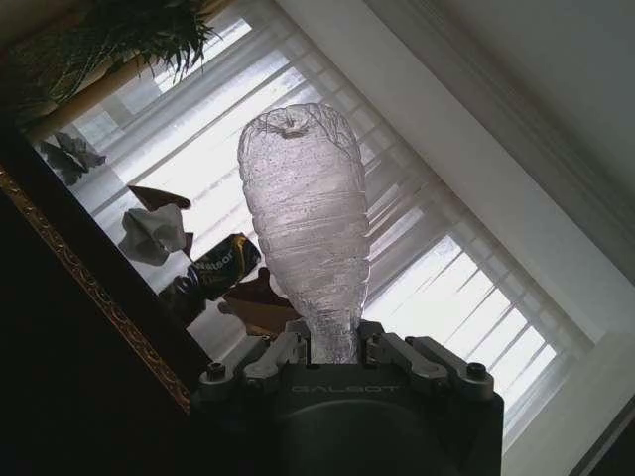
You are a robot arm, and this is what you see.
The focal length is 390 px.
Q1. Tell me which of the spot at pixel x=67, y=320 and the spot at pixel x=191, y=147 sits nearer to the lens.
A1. The spot at pixel x=67, y=320

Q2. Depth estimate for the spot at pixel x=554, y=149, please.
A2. 1.90 metres

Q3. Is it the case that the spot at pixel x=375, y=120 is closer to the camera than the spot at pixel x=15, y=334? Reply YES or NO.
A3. NO

